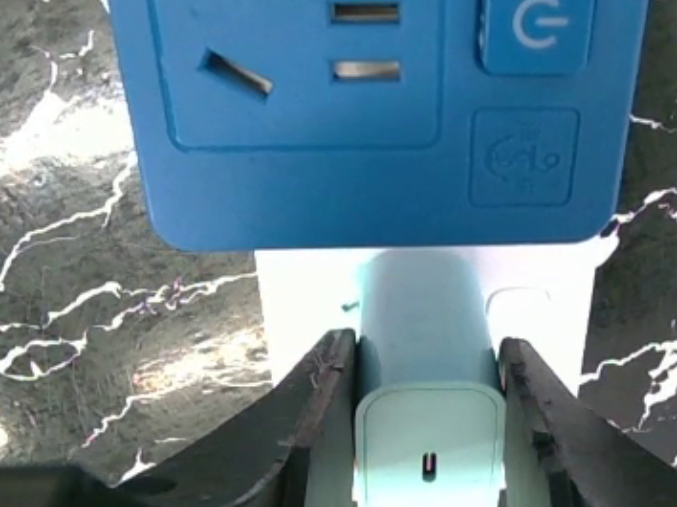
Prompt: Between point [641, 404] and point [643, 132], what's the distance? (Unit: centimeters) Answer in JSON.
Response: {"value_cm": 9.3}

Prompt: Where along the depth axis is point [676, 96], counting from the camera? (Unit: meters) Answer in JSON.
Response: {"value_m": 0.178}

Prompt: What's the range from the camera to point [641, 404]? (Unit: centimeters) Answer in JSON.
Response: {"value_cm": 22.7}

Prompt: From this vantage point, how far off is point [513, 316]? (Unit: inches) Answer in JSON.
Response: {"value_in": 6.9}

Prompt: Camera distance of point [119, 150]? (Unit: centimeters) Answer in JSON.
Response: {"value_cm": 18.7}

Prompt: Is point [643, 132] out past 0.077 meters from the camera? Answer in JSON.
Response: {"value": true}

